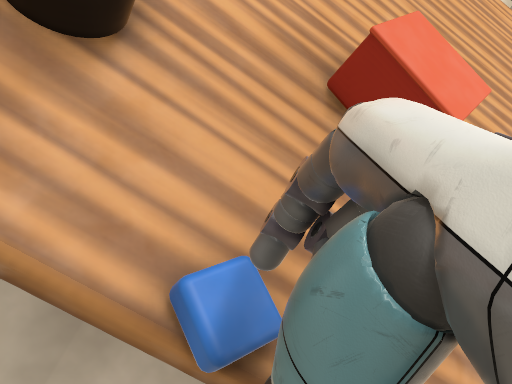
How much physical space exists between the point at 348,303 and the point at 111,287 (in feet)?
0.704

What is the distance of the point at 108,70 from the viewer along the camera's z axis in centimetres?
36.5

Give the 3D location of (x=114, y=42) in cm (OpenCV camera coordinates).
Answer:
(-12.3, -13.0, 38.5)

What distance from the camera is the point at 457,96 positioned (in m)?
0.465

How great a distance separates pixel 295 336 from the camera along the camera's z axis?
10.7 centimetres

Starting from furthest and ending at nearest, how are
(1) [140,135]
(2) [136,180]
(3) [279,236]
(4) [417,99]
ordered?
(4) [417,99], (1) [140,135], (2) [136,180], (3) [279,236]

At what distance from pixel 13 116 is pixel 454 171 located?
11.75 inches

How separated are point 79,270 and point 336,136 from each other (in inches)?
7.64

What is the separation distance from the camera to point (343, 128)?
14.9cm

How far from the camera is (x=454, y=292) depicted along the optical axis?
0.081m

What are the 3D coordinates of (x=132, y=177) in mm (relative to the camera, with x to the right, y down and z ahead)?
(-91, -11, 324)

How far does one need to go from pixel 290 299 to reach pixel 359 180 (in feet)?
0.133

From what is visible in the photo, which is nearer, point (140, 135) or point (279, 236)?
point (279, 236)

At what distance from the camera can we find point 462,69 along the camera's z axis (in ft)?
1.679

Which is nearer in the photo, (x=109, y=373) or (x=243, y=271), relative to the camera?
(x=243, y=271)

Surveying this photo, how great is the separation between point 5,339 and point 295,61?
0.839 metres

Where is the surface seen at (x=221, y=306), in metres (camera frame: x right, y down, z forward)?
(-0.021, 0.071, 0.273)

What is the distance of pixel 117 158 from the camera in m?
0.326

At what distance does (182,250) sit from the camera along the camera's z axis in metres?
0.314

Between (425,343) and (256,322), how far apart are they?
197 millimetres

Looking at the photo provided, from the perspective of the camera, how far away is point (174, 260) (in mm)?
307

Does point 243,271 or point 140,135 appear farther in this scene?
point 140,135

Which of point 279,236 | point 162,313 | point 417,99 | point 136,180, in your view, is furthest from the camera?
point 417,99
